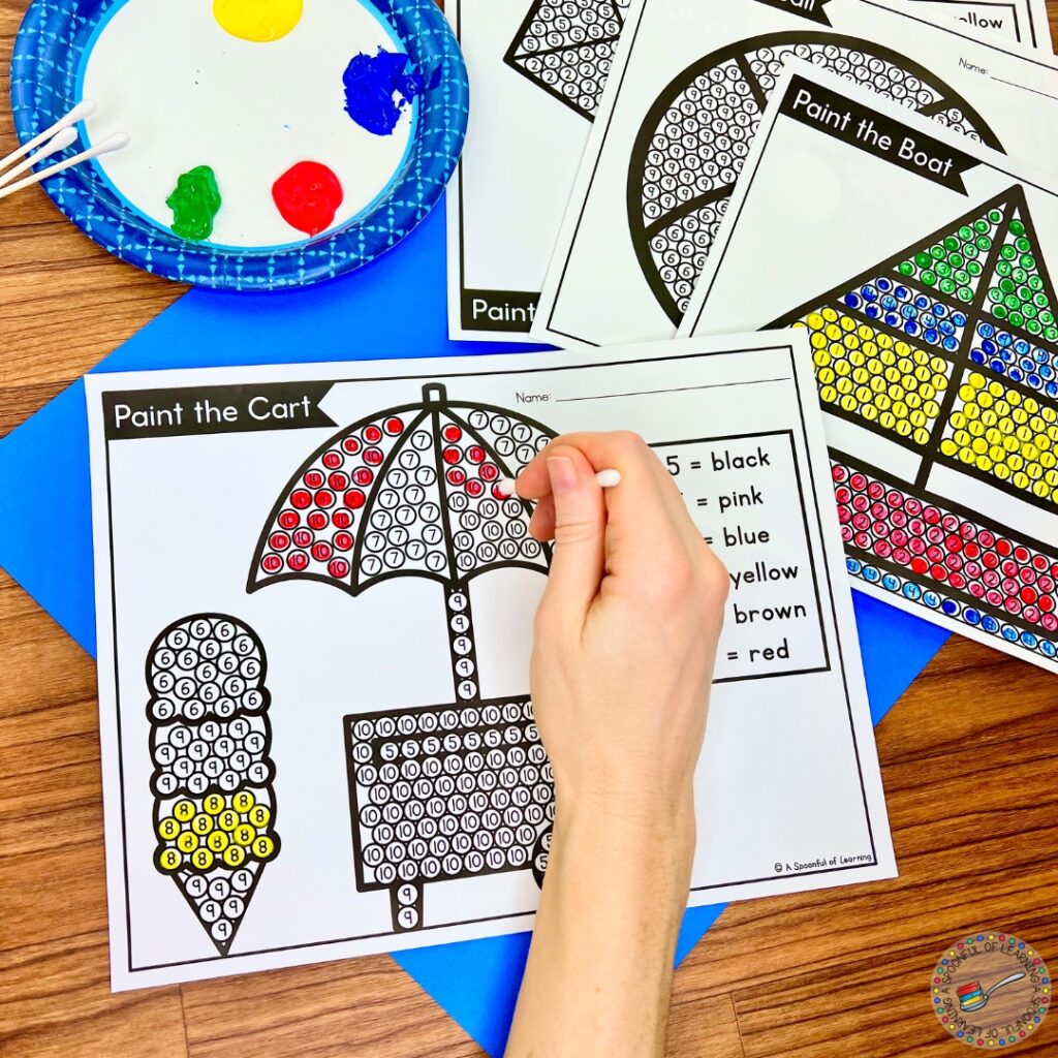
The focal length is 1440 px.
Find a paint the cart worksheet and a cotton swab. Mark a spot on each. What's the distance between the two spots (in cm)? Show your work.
Paint the cart worksheet: pixel (416, 649), depth ≈ 54.1 cm
Cotton swab: pixel (600, 477), depth ≈ 48.8 cm
Difference in the image plane ≈ 9.1 cm
Depth difference = 54.1 - 48.8 = 5.3 cm
Total distance = √(difference in the image plane² + depth difference²) = √(9.1² + 5.3²) = 10.5 cm
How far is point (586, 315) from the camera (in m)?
0.572
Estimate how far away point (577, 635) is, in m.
0.491
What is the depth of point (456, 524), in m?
0.550
